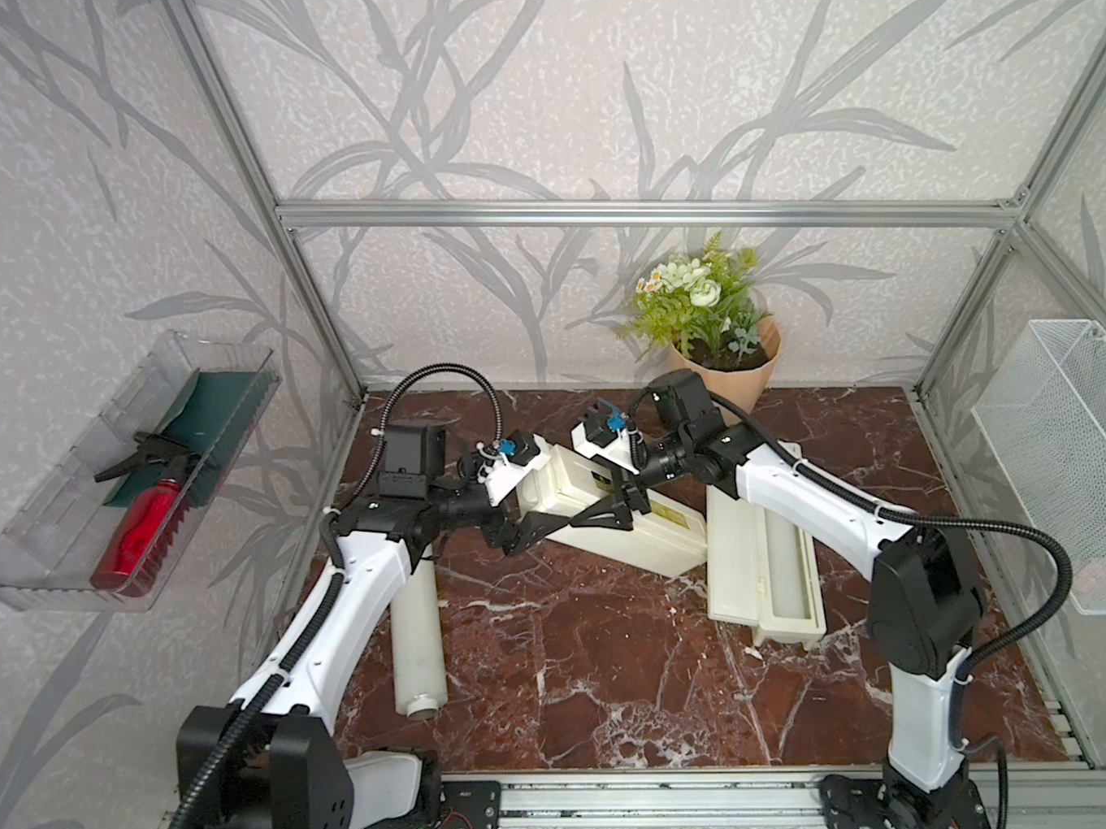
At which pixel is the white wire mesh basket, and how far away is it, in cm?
(1095, 508), 87.0 cm
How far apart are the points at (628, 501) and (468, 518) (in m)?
0.19
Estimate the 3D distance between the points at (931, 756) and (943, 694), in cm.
9.8
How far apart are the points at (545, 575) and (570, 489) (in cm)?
31.0
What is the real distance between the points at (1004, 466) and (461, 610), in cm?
82.7
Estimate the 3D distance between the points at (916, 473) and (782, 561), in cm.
37.9
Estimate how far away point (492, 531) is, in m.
0.71
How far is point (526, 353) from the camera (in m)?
1.22
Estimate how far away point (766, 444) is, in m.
0.65
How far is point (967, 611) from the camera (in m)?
0.53
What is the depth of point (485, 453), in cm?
65.8
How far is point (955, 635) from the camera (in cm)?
52.4
